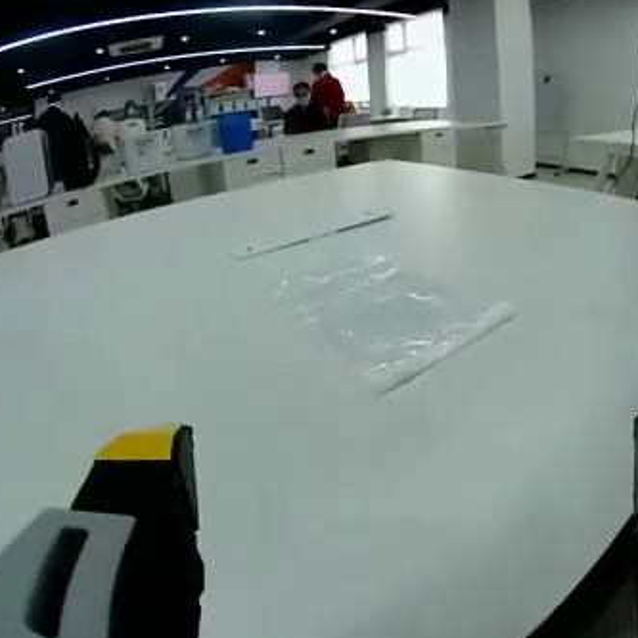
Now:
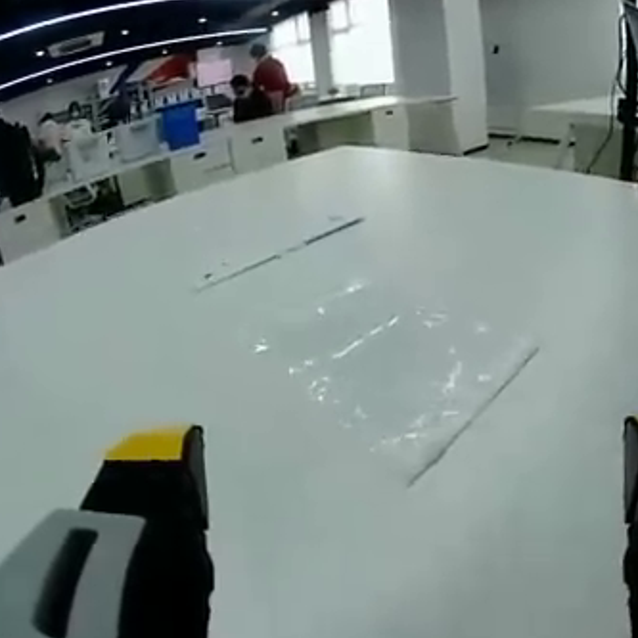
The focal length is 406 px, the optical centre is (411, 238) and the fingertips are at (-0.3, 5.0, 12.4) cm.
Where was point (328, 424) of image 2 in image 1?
[327, 359]
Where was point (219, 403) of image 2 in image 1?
[236, 353]
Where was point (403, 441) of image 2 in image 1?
[381, 368]
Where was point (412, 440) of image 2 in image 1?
[387, 367]
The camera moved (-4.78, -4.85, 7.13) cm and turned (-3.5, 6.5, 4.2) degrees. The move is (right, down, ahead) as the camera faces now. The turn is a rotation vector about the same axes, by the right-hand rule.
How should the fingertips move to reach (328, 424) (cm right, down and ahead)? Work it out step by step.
Same point in image 1: (327, 359)
Lens distortion: too large to triangulate
Estimated depth: about 27.7 cm
Right of the camera: about -6.2 cm
Down from the camera: about 13.9 cm
Offset = (right, down, depth) - fingertips = (-6.2, 13.9, 27.7) - (-0.3, 5.0, 12.4) = (-5.9, 8.9, 15.3) cm
Between the fingers? no
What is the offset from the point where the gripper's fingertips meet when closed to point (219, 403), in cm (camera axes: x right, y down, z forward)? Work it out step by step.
Same point in image 1: (236, 353)
Lens distortion: too large to triangulate
Estimated depth: about 29.6 cm
Right of the camera: about -16.2 cm
Down from the camera: about 13.9 cm
Offset = (right, down, depth) - fingertips = (-16.2, 13.9, 29.6) - (-0.3, 5.0, 12.4) = (-15.9, 8.9, 17.2) cm
Between the fingers? no
